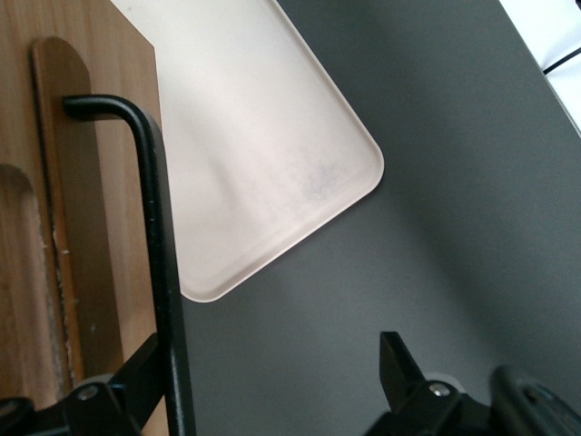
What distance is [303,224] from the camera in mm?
387

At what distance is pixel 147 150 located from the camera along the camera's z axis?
0.129 m

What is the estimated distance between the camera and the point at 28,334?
0.378 feet

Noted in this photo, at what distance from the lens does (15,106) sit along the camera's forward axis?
11.6cm

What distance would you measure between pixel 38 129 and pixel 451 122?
367 millimetres

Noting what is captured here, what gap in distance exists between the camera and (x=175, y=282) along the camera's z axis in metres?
0.131

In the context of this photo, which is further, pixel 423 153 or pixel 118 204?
pixel 423 153

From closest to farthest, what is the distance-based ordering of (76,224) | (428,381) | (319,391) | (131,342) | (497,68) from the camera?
1. (428,381)
2. (76,224)
3. (131,342)
4. (497,68)
5. (319,391)

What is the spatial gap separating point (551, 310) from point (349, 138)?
0.297 m

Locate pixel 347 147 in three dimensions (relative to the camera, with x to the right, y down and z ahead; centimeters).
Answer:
(5.6, -7.6, 37.8)

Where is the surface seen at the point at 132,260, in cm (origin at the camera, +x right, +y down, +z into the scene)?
(-8.2, 2.1, 17.6)

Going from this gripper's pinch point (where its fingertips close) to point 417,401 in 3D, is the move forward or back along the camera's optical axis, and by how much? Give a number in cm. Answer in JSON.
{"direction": "back", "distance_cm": 6.4}

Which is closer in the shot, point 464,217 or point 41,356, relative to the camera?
point 41,356

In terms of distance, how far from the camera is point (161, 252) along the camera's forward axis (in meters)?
0.126

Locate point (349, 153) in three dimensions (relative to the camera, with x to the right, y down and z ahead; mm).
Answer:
(59, -70, 379)

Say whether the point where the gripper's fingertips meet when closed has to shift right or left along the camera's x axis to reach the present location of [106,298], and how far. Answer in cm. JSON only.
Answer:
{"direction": "left", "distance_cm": 7.1}

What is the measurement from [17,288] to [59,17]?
107 mm

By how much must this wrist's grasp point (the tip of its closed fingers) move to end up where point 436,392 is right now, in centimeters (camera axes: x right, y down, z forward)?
(4.8, -0.6, -6.2)

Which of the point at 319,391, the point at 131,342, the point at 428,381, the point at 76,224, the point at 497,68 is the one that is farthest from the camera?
the point at 319,391

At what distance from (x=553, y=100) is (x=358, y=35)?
218mm

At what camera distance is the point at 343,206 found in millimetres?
383

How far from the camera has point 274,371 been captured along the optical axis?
405 millimetres

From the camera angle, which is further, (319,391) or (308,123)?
(319,391)

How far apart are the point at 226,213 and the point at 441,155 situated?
24.3 centimetres

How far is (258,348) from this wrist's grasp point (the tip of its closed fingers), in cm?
26.8

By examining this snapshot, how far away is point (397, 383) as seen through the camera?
110mm

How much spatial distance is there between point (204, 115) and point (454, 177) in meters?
0.280
